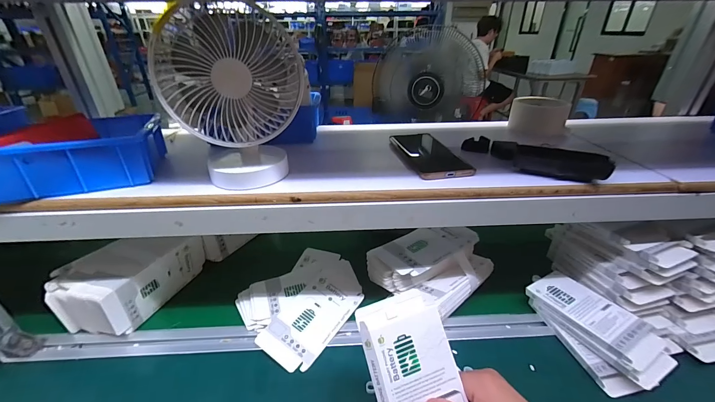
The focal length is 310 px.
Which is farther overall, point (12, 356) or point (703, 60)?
point (703, 60)

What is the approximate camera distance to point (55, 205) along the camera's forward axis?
1.182 ft

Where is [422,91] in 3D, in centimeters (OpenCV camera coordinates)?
(24.6, -41.7, 116.5)

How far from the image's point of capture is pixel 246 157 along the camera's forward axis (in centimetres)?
42.8

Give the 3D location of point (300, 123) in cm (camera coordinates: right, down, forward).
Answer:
(-9.8, -13.1, 52.1)

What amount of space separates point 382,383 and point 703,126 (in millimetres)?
727

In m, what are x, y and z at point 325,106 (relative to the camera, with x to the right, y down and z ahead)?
(-0.282, -0.833, 2.700)

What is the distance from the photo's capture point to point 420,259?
1.579ft

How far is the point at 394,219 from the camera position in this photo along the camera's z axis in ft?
1.276

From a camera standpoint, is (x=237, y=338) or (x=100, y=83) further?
(x=100, y=83)

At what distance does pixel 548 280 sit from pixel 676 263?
0.508ft

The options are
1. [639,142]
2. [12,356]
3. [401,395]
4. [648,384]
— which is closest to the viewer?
[401,395]

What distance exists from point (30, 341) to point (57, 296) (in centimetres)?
8.5

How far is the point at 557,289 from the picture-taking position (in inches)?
19.26

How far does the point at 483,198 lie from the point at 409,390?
0.777ft

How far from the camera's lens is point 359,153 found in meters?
0.543

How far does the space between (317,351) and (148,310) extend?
0.280 meters

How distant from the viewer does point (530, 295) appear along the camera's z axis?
495mm

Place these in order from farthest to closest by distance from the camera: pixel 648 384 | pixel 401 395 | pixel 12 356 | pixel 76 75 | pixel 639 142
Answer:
1. pixel 639 142
2. pixel 76 75
3. pixel 12 356
4. pixel 648 384
5. pixel 401 395

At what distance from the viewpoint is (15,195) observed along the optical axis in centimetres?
34.7

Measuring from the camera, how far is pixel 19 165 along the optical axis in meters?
0.336

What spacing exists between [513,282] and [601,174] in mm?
350

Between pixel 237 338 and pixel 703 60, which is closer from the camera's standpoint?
pixel 237 338
